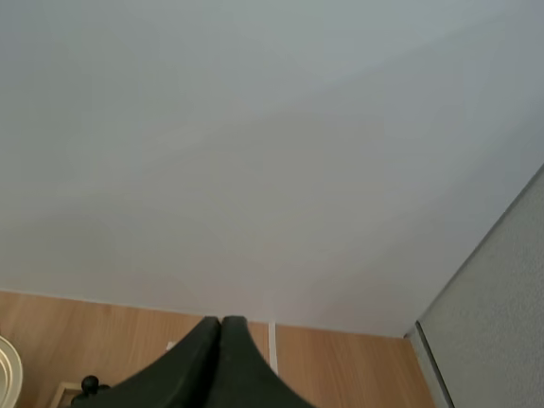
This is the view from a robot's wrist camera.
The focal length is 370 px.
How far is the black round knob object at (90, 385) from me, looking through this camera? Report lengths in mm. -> About 461 millimetres
